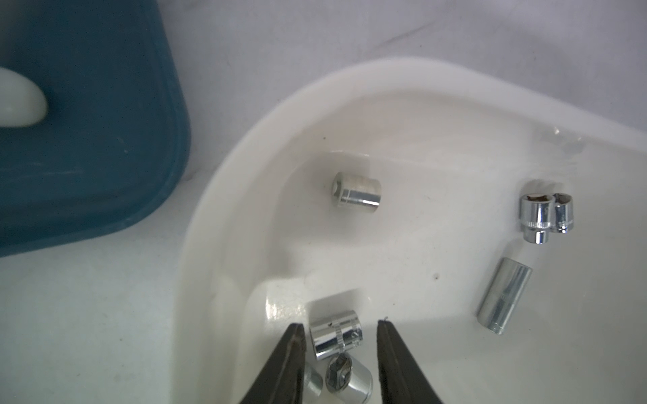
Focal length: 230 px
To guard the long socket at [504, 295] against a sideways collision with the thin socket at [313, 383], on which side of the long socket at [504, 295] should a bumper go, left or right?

Left.

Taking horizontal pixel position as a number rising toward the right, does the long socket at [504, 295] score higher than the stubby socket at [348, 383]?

Yes.

